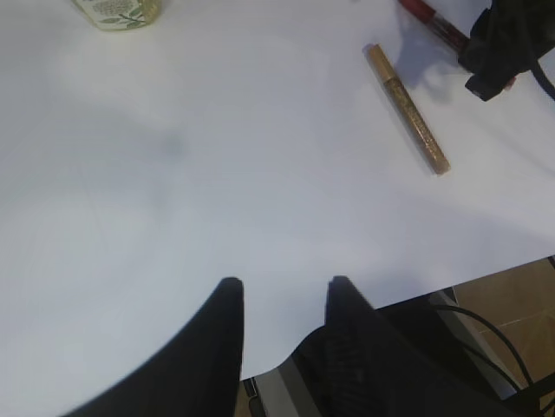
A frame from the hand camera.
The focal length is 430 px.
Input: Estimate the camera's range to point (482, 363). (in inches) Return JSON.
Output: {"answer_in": 24.2}
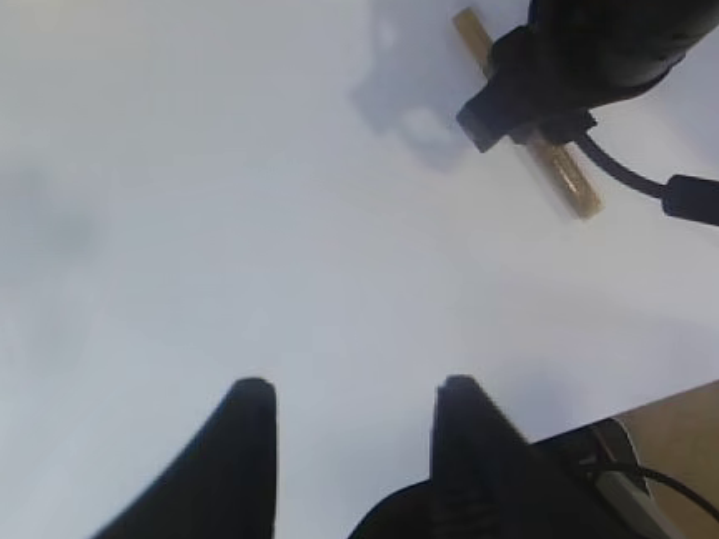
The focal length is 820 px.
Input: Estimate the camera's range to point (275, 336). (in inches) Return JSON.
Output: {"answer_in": 16.2}
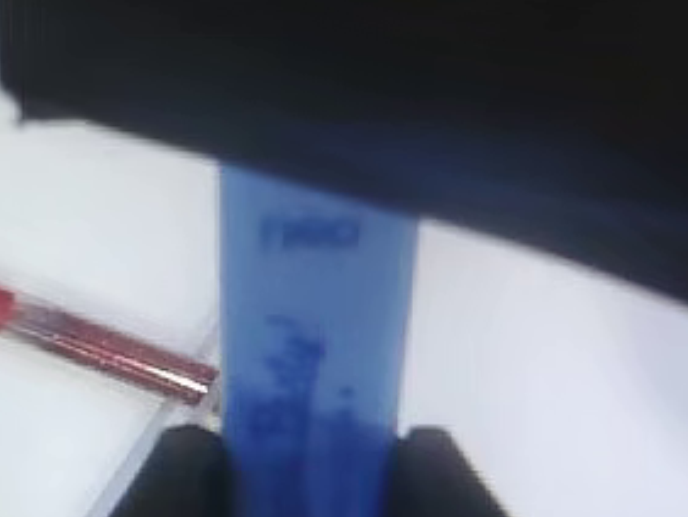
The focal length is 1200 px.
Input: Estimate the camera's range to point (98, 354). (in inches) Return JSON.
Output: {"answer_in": 14.6}
